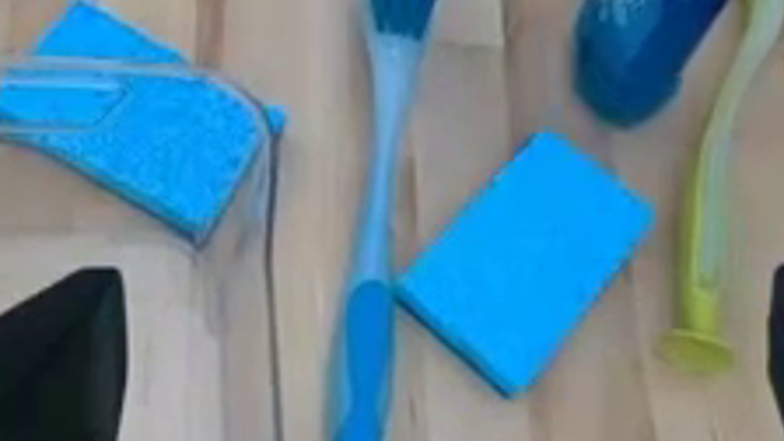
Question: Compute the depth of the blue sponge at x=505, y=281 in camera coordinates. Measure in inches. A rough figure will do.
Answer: It's 18 in away.

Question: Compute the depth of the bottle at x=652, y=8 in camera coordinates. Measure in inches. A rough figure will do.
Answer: It's 18 in away.

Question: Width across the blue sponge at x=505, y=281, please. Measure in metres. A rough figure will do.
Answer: roughly 0.06 m

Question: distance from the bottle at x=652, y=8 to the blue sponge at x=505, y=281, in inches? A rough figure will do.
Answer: Straight line: 5 in.

